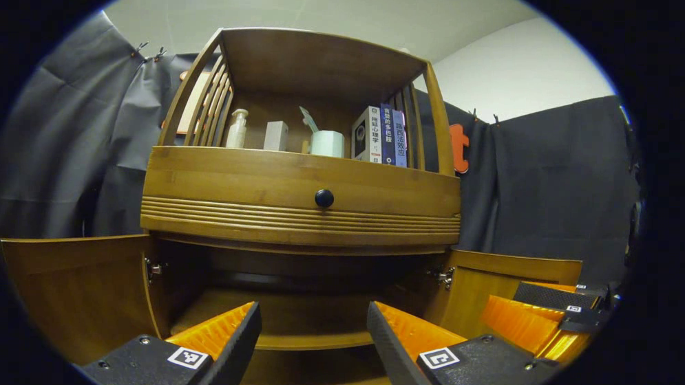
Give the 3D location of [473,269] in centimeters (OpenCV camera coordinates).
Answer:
(21.9, 13.8, 29.5)

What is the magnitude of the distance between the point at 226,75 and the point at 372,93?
45.9cm

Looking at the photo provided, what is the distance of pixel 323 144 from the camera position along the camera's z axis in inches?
20.06

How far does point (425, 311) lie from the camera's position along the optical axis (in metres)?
0.38

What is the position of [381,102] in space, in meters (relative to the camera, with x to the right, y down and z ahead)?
(0.144, -0.357, 0.708)

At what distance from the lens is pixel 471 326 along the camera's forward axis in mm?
250

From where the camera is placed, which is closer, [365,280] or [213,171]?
[213,171]

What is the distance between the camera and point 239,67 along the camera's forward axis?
487mm

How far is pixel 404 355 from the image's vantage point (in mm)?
68

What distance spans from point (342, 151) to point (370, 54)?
0.31 meters

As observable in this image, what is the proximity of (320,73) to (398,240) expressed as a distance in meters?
0.55

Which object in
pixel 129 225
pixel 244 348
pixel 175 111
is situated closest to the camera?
pixel 244 348

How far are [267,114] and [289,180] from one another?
1.592 ft

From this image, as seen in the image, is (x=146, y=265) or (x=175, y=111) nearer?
(x=146, y=265)

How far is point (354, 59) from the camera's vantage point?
48.8cm

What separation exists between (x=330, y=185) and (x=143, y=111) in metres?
0.79

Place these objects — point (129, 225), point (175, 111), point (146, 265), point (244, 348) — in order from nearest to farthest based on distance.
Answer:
1. point (244, 348)
2. point (146, 265)
3. point (175, 111)
4. point (129, 225)

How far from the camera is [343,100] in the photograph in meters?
0.71

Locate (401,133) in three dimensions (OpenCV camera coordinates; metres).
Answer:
(0.174, -0.194, 0.605)

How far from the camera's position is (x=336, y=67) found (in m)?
0.52

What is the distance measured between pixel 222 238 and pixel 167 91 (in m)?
0.80

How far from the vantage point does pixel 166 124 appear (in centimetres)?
27.0

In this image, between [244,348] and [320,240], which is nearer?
[244,348]
